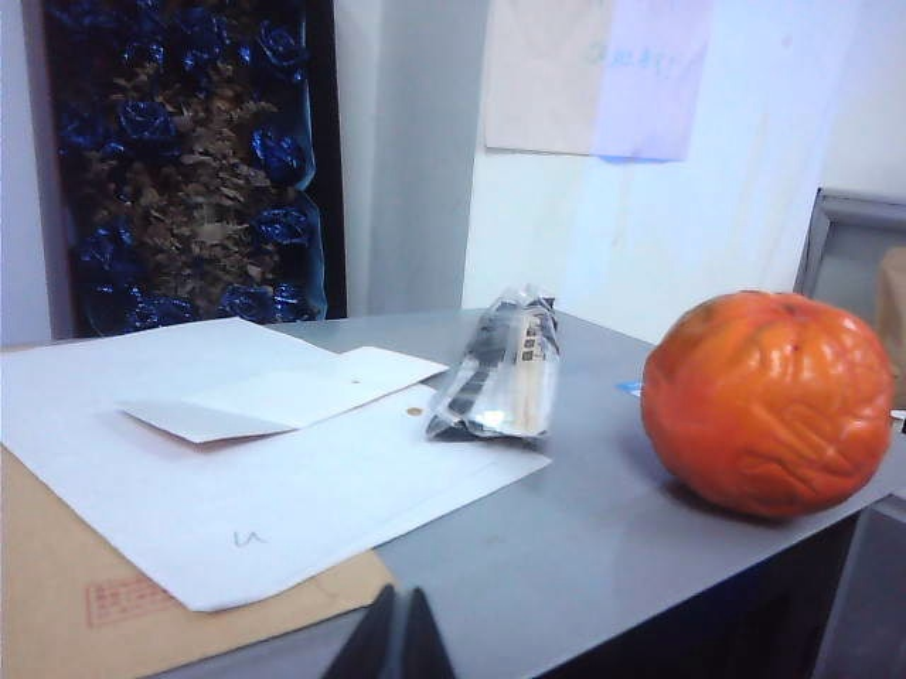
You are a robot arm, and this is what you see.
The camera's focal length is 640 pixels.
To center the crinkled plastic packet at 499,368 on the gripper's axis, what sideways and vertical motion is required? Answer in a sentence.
Move 2.4 centimetres right and 8.1 centimetres down.
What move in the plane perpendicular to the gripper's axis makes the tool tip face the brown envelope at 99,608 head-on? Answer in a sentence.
It needs 7.2 centimetres left and 4.2 centimetres down.
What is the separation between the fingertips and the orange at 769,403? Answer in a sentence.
The gap is 13.6 centimetres.
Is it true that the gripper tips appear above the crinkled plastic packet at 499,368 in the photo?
No.
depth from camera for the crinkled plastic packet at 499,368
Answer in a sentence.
Its depth is about 30.6 centimetres.
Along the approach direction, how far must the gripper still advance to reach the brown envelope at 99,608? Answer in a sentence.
It's 3.1 centimetres.
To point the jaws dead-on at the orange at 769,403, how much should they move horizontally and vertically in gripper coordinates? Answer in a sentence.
You'd move 9.7 centimetres right and 2.8 centimetres down.
